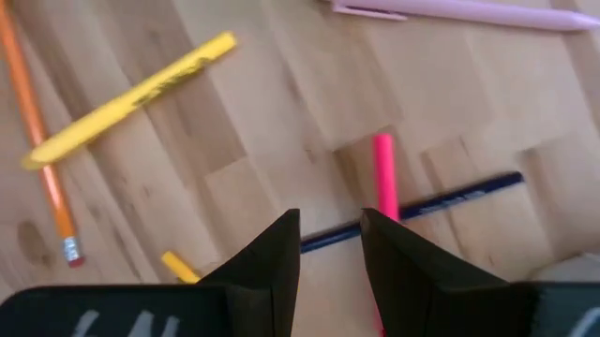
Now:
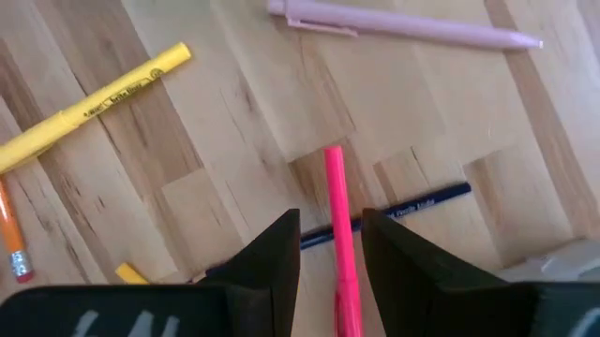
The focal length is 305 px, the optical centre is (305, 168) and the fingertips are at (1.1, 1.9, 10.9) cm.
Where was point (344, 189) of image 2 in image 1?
[391, 177]
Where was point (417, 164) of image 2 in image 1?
[466, 153]
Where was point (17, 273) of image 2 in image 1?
[68, 258]
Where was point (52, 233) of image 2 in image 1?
[99, 220]
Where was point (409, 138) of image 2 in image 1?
[457, 125]
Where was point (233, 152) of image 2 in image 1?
[276, 140]
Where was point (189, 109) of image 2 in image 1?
[234, 96]
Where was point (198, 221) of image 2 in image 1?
[240, 210]
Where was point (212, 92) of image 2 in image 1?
[256, 79]
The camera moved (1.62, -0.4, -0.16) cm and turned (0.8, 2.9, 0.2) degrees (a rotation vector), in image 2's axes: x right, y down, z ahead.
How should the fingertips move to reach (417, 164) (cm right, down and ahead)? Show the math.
In image 1: (466, 153)
Lens distortion: small
Corrected for the turn = (466, 153) rotated by (-0.8, -2.9, -0.2) degrees = (447, 157)
Shift in x = 447 − 417 = 30 px
Pixels from centre = 447 − 305 = 142 px
Depth = (focal length × move right − pixels from centre × move ahead) ÷ shift = (305 × 1.62 − 142 × (-0.16)) ÷ 30 = (494.1 − (-22.72)) ÷ 30 = 516.82 ÷ 30 = 17.2 cm
Right of the camera = (x − centre x) × depth ÷ focal length = (417 − 305) × 17.2 ÷ 305 = 6.3 cm
Down from the camera = (y − centre y) × depth ÷ focal length = (164 − 168) × 17.2 ÷ 305 = -0.2 cm
Offset = (right, down, depth) − fingertips = (6.3, -0.2, 17.2) − (1.1, 1.9, 10.9) = (5.2, -2.1, 6.3) cm
Between the fingers? no
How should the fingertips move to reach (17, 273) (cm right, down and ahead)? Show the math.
In image 1: (68, 258)
Lens distortion: small
Corrected for the turn = (68, 258) rotated by (-0.8, -2.9, -0.2) degrees = (41, 267)
Shift in x = 41 − 17 = 24 px
Pixels from centre = 41 − 305 = -264 px
Depth = (focal length × move right − pixels from centre × move ahead) ÷ shift = (305 × 1.62 − (-264) × (-0.16)) ÷ 24 = (494.1 − 42.24) ÷ 24 = 451.86 ÷ 24 = 18.8 cm
Right of the camera ≈ -18.0 cm
Down from the camera ≈ 6.6 cm
Offset = (right, down, depth) − fingertips = (-18.0, 6.6, 18.8) − (1.1, 1.9, 10.9) = (-19.1, 4.7, 7.9) cm
Between the fingers? no
